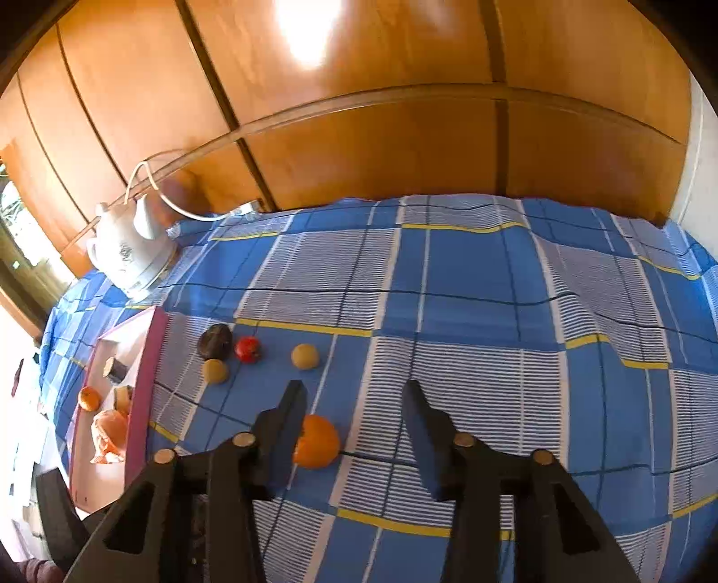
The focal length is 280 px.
1. Taking the orange seen at (317, 442) as the closer one, how much farther is the pink-rimmed tray seen at (151, 372)?
1. 33.1 cm
2. 22.1 cm
3. 9.8 cm
4. 14.7 cm
3. 9.8 cm
2. Is the surface at (168, 376) farther from the camera than the white electric kettle seen at (130, 256)?
1. No
2. Yes
1. No
3. From the camera's point of view, is the surface at (539, 224) more than 16 cm away?
1. Yes
2. No
1. Yes
4. Give me the depth of the surface at (527, 283).
1. 11.5 cm
2. 23.5 cm
2. 23.5 cm
5. Distance of the surface at (236, 348) from camera < 17 cm?
1. No
2. Yes
1. No
6. How far away from the viewer does the surface at (503, 409) sit?
1. 35.3 cm
2. 68.9 cm
3. 18.1 cm
4. 9.2 cm
3. 18.1 cm
7. What's the distance between the white electric kettle seen at (130, 256) and the pink-rimmed tray seen at (151, 372)?
1. 45.8 cm
2. 16.6 cm
3. 23.3 cm
4. 32.7 cm
3. 23.3 cm
